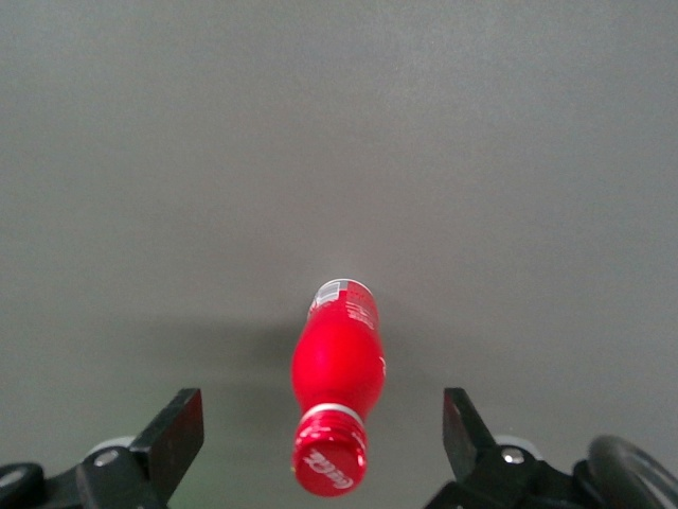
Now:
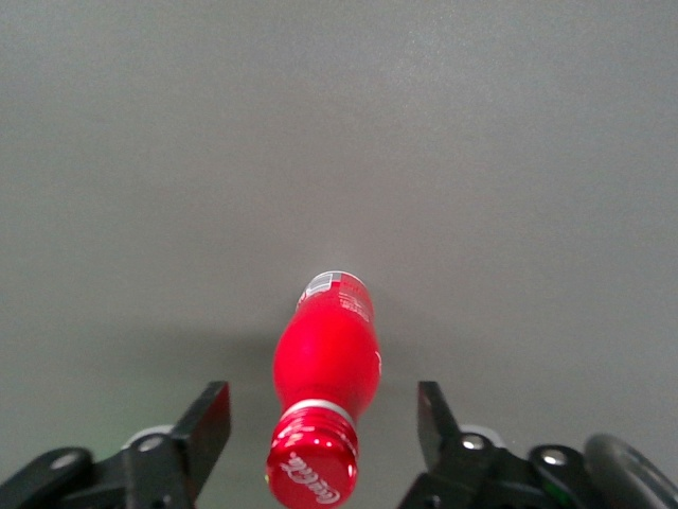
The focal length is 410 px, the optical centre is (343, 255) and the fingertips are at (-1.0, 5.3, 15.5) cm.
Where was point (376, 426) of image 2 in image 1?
[380, 417]
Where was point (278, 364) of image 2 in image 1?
[295, 370]
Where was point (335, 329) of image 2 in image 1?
[344, 338]
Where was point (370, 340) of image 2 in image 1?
[375, 347]
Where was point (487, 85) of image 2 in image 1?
[478, 103]
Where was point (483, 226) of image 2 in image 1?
[477, 233]
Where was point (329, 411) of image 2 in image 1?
[342, 413]
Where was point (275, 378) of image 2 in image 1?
[294, 383]
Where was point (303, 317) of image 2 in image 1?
[315, 327]
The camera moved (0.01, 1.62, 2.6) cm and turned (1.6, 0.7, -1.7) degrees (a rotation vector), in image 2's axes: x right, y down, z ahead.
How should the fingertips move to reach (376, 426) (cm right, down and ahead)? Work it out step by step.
Same point in image 1: (380, 417)
Lens distortion: small
With the camera's turn undone = (380, 417) rotated by (-1.6, -0.7, 1.7) degrees = (370, 431)
Parallax in x = 370 - 376 = -6 px, too small to triangulate
Estimated depth ≈ 32.2 cm
Right of the camera ≈ 2.6 cm
Down from the camera ≈ 13.6 cm
From the fingertips = (right, down, depth) - fingertips = (2.6, 13.6, 32.2) - (-1.0, 5.3, 15.5) = (3.6, 8.3, 16.7) cm
If I closed now, would that point be between the fingertips? no
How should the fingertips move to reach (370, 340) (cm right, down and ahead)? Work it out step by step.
Same point in image 1: (375, 347)
Lens distortion: small
With the camera's turn undone = (375, 347) rotated by (-1.6, -0.7, 1.7) degrees = (367, 360)
Parallax in y = 360 - 340 = 20 px
Pixels from centre = 360 - 255 = 105 px
Depth = (focal length × move down - pixels from centre × move ahead) / parallax = (410 × 1.62 - 105 × 2.6) / 20 = (664.2 - 273) / 20 = 391.2 / 20 = 19.6 cm
Right of the camera = (x - centre x) × depth / focal length = (370 - 343) × 19.6 / 410 = 1.3 cm
Down from the camera = (y - centre y) × depth / focal length = (340 - 255) × 19.6 / 410 = 4.1 cm
From the fingertips = (right, down, depth) - fingertips = (1.3, 4.1, 19.6) - (-1.0, 5.3, 15.5) = (2.3, -1.2, 4.1) cm
If I closed now, would that point be between the fingertips? no
